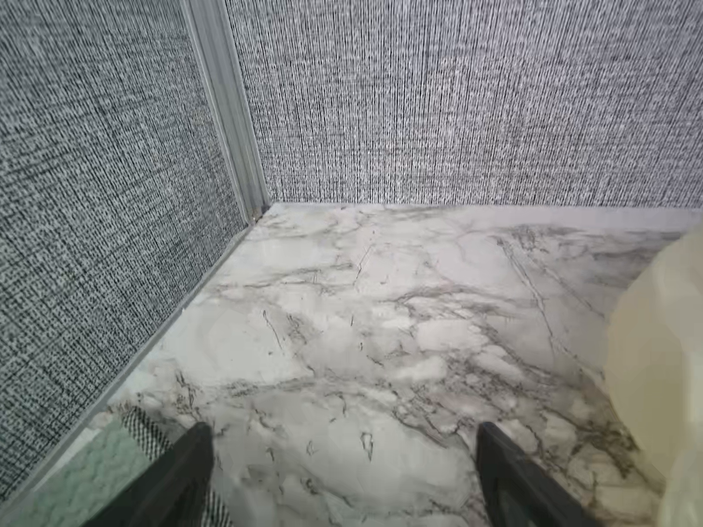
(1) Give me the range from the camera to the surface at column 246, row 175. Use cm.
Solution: 47.0 cm
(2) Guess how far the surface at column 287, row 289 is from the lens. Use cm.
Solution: 30.4 cm
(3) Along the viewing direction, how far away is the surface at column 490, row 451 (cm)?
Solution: 8.5 cm
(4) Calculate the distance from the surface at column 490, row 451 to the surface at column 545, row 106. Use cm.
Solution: 45.1 cm
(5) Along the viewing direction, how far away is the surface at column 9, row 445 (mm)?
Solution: 213 mm
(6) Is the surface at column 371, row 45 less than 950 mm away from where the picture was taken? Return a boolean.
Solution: true
